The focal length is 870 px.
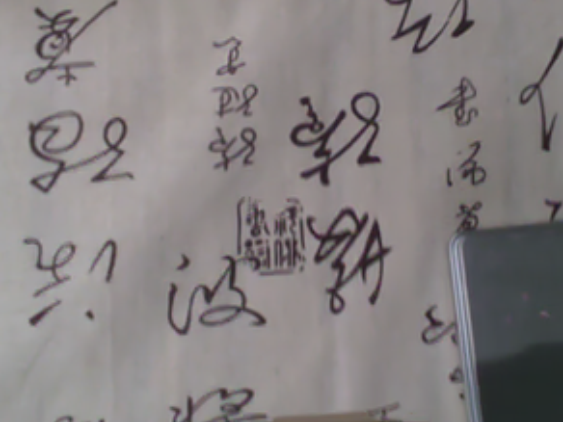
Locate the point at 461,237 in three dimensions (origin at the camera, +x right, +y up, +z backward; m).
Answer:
(0.074, -0.011, -0.352)

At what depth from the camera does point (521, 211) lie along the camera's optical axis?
0.364 m

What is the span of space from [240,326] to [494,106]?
143mm

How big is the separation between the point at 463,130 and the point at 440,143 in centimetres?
1.2

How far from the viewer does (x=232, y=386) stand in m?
0.351

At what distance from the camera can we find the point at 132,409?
0.350m

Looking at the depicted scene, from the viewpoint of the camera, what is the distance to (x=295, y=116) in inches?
14.45

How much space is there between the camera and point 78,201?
361mm

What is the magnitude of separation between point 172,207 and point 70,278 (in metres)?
0.049

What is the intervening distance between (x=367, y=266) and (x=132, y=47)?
0.443ft

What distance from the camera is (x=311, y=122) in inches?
14.46

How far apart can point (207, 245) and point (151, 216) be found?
0.026m

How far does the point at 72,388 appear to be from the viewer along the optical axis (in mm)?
350

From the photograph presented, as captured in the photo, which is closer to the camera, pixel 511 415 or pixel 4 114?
pixel 511 415

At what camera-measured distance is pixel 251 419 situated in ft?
1.146

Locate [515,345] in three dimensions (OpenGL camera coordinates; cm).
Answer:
(9.4, -5.4, -34.4)

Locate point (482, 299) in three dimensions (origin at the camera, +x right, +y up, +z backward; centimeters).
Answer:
(8.1, -3.6, -34.7)

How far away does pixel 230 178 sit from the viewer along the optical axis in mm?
362

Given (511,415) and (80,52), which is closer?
(511,415)

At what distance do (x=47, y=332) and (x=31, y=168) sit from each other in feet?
0.219

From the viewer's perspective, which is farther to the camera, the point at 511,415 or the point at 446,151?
the point at 446,151
